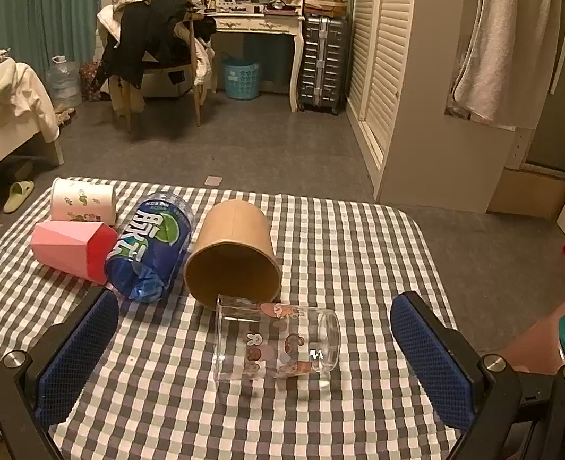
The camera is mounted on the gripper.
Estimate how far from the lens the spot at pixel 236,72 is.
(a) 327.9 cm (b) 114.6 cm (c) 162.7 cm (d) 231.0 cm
(d) 231.0 cm
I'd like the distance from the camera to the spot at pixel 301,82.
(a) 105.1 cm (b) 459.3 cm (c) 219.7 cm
(c) 219.7 cm
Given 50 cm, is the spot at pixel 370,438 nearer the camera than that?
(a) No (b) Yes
(b) Yes
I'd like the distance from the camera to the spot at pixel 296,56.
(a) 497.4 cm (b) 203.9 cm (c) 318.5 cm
(b) 203.9 cm
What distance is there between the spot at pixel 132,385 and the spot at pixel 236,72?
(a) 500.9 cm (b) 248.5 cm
(b) 248.5 cm
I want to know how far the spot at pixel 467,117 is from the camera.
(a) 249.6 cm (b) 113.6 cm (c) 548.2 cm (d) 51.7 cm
(b) 113.6 cm
